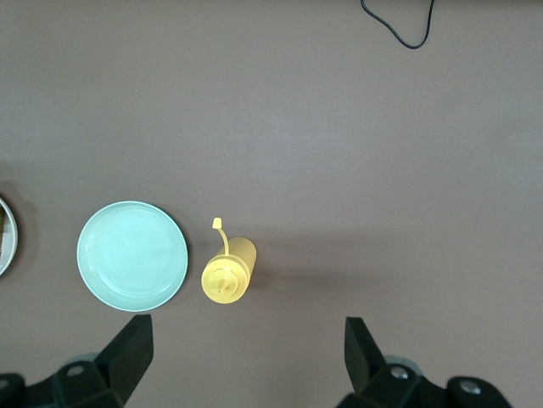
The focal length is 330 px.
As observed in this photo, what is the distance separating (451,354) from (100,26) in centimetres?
86.4

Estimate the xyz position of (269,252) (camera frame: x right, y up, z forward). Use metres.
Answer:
(-0.008, -0.085, 0.594)

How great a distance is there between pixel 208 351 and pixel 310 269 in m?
0.25

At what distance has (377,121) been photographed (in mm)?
573

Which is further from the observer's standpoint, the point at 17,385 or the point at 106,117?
the point at 106,117

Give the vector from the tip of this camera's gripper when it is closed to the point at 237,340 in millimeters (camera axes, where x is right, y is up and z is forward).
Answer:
(-57, -191, 445)

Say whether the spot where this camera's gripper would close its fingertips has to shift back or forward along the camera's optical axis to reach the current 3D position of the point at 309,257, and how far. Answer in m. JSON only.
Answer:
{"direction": "forward", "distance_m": 0.429}

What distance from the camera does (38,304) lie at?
0.61m

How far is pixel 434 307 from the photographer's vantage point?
59.6 centimetres

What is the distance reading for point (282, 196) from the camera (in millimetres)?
586

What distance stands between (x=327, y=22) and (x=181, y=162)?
0.35 metres

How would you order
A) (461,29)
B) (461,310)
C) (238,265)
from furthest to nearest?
(461,310), (461,29), (238,265)

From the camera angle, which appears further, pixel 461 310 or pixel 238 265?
pixel 461 310

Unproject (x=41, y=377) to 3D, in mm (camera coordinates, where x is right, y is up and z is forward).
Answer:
(-445, -329, 623)

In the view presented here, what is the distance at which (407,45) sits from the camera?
1.844 ft

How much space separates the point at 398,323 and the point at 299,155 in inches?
14.03

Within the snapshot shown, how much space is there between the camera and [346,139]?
1.890ft

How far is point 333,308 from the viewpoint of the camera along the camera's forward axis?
599 millimetres

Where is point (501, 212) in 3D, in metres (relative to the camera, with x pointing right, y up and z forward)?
(0.408, -0.013, 0.581)

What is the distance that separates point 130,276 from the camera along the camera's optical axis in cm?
59.4

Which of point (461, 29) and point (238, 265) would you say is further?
point (461, 29)

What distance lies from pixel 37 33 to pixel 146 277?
0.47 metres

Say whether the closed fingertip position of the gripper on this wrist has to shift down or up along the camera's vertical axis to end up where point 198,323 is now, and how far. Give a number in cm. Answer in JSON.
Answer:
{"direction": "down", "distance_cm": 15.9}

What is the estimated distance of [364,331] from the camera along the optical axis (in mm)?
132

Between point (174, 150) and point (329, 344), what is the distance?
1.487ft

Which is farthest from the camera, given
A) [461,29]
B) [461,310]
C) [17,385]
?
[461,310]

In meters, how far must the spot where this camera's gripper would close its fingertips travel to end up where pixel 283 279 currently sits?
0.44
